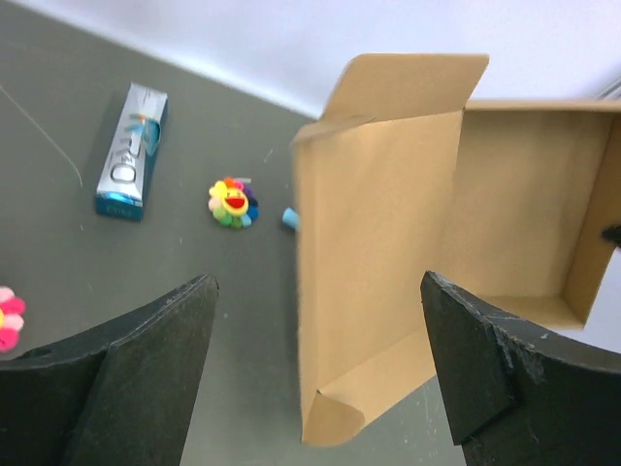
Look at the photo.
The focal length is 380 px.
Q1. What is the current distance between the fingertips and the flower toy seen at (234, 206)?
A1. That's about 37.7 centimeters.

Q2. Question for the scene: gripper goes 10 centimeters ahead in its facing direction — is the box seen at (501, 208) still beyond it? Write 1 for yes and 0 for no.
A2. 1

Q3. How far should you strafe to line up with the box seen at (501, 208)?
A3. Best guess: 22.2 centimeters to the right.

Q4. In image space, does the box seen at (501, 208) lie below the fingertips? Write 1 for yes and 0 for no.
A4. 0.

